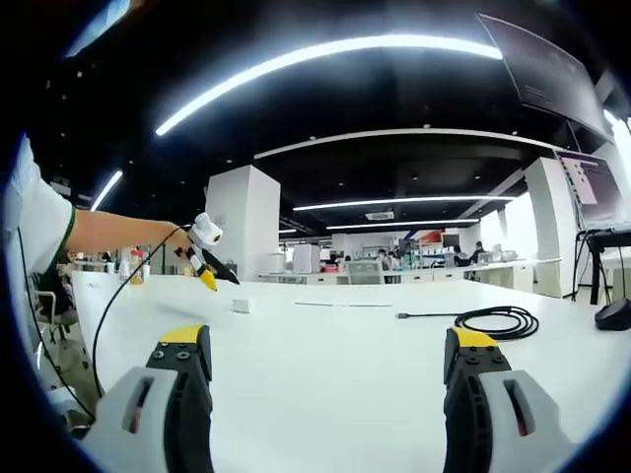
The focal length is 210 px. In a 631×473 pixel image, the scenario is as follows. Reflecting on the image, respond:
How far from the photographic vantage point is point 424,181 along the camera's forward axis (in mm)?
4280

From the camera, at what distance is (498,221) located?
4837mm

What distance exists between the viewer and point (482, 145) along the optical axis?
2681 millimetres

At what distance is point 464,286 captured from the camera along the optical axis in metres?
0.735

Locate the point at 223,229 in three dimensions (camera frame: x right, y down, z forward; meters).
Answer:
(-1.768, -0.186, 3.244)

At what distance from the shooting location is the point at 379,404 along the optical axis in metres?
0.128

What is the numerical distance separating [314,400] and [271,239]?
149.39 inches

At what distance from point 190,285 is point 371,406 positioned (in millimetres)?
1185

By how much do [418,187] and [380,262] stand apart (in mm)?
3297

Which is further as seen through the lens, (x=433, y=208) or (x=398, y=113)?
(x=433, y=208)

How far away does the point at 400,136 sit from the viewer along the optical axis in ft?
9.541

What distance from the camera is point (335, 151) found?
11.129ft

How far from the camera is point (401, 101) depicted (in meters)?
2.178

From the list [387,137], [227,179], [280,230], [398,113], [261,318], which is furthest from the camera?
[280,230]

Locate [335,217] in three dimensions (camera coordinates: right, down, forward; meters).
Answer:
(0.245, -0.618, 5.630)

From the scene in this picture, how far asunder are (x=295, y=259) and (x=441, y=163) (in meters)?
3.326

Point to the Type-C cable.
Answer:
[493,321]

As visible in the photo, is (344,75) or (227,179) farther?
(227,179)
